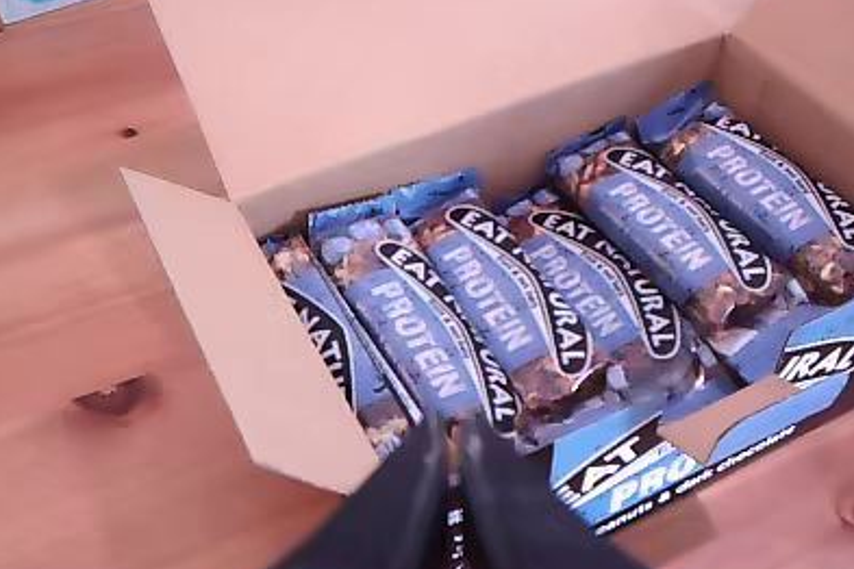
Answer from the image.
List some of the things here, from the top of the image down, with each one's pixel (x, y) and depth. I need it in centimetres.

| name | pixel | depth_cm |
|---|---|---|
| blue protein bar | [366, 248] | 37.4 |
| blue protein bar | [735, 296] | 37.2 |
| blue protein bar | [537, 337] | 35.9 |
| blue protein bar | [652, 350] | 35.5 |
| blue protein bar | [385, 409] | 32.2 |

